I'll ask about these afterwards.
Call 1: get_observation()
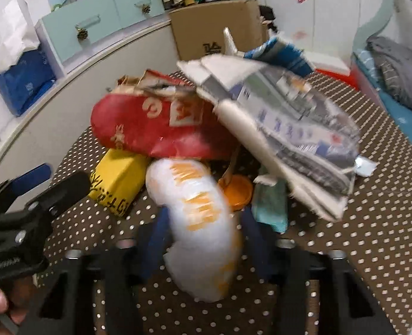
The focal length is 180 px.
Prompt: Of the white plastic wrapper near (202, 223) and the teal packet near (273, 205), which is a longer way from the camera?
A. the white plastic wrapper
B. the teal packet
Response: B

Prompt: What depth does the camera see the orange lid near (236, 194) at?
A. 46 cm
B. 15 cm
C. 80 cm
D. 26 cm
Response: B

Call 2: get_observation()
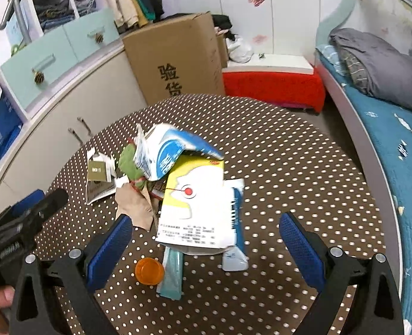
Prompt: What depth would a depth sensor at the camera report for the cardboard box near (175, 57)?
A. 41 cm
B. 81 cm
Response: B

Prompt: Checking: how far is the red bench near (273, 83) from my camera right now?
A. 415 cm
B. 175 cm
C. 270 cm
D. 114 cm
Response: D

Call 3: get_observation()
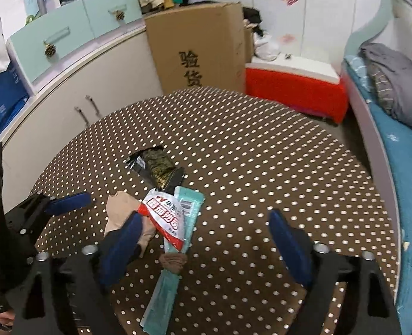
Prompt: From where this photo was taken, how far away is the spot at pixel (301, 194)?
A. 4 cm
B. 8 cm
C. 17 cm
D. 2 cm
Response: C

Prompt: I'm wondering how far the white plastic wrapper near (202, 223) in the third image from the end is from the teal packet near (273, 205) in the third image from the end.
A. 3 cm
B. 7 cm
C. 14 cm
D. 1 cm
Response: B

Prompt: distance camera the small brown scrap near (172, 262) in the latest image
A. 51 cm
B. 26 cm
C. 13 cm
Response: C

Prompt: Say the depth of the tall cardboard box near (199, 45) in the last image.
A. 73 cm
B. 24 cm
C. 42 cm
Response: A

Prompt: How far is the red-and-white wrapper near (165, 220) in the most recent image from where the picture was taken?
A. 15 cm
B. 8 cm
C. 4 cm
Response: A

